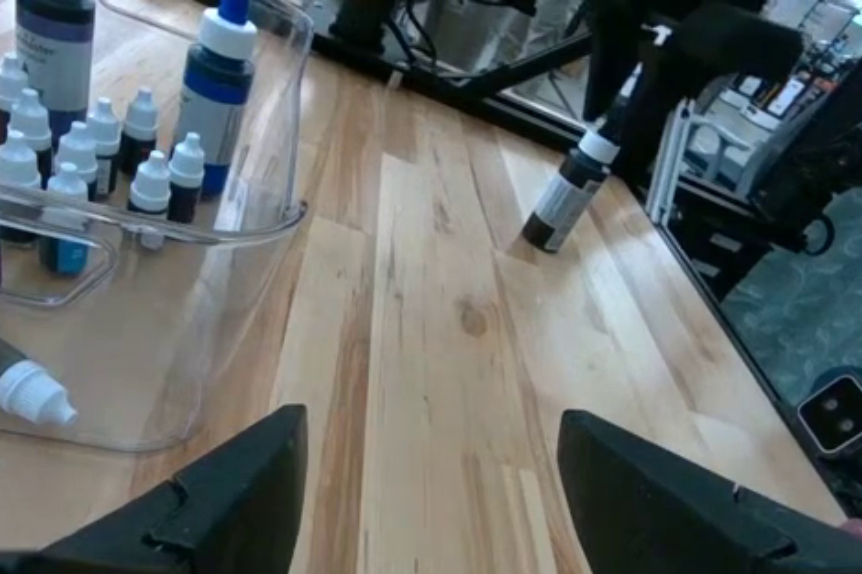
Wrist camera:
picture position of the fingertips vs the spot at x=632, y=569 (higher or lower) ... higher
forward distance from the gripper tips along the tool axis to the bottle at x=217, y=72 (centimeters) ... 23.1
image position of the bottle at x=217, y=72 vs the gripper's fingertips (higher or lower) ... higher
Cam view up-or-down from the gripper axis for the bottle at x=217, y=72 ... up
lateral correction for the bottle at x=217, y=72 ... left
